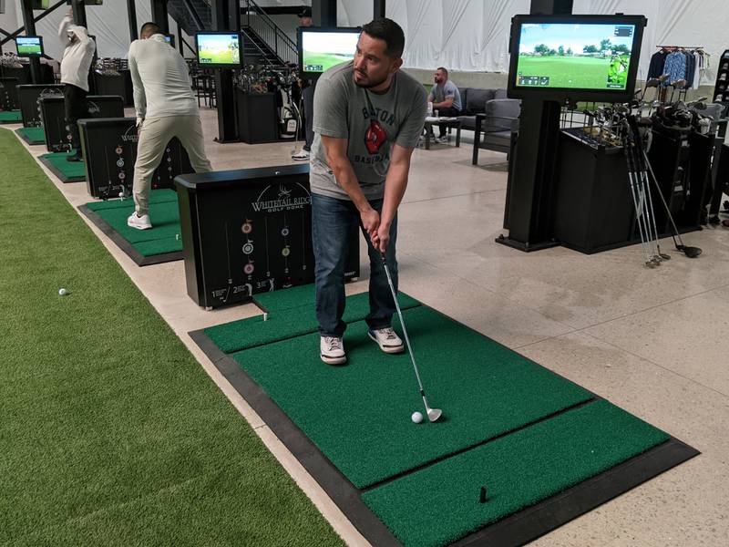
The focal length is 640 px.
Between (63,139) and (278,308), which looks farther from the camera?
(63,139)

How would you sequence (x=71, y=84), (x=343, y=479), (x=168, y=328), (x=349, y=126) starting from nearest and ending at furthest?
1. (x=343, y=479)
2. (x=349, y=126)
3. (x=168, y=328)
4. (x=71, y=84)

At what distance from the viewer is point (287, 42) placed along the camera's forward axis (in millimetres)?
22625

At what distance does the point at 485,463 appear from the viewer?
2.29 m

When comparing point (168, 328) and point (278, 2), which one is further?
point (278, 2)

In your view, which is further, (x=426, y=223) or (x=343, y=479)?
(x=426, y=223)

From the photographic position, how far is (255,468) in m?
2.25

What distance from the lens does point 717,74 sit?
34.7 ft

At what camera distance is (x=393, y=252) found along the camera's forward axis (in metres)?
3.08

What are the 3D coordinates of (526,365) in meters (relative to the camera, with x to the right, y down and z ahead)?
(0.77, 0.43, 3.04)

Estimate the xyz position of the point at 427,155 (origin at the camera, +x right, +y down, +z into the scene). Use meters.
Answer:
(0.94, -1.74, 9.48)

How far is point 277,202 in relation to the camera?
147 inches

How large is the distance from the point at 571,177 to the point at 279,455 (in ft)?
11.2

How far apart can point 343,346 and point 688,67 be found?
9676 mm

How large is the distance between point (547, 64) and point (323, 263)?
2566mm

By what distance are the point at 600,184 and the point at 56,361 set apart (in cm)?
377

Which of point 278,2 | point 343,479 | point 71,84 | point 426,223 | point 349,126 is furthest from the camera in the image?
point 278,2

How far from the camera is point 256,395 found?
2.74 m

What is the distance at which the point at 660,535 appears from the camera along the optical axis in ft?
6.53

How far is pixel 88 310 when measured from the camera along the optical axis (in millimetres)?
3627

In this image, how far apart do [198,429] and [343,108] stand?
54.6 inches

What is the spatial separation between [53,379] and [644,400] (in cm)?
259

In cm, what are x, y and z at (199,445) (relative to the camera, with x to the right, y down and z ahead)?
(-61, 64, 237)
